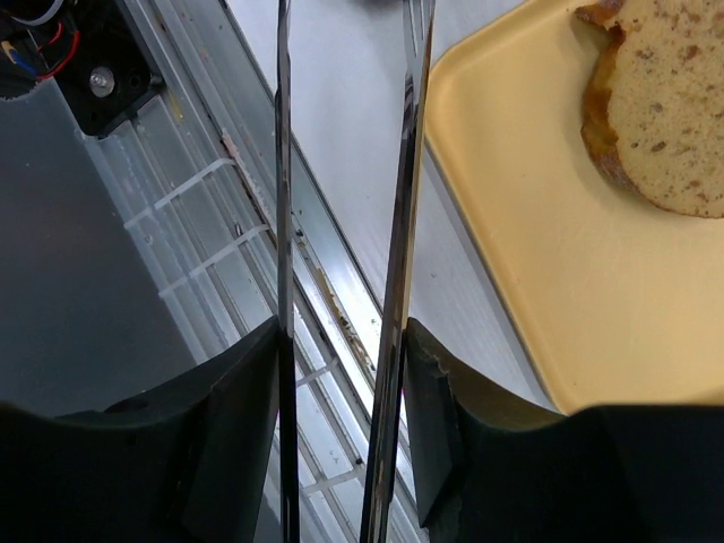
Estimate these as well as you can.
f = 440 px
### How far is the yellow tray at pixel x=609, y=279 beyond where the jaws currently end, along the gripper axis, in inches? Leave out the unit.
2.5

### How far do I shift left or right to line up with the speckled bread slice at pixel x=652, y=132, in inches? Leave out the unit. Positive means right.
+5.3

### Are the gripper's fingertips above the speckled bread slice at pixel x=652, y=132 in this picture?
no

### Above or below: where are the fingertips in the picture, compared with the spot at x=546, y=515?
above

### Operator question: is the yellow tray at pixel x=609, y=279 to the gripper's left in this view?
no

